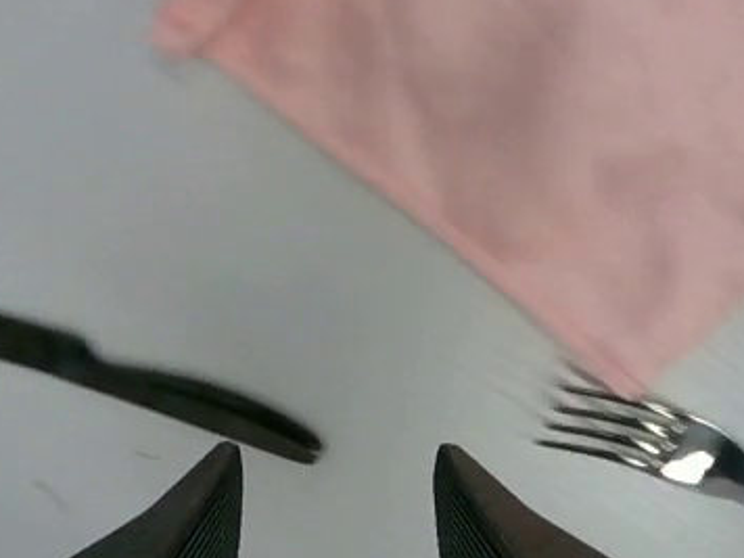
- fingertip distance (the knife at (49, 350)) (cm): 20.1
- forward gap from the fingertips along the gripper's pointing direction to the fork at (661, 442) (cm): 6.6
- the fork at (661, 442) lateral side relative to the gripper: right
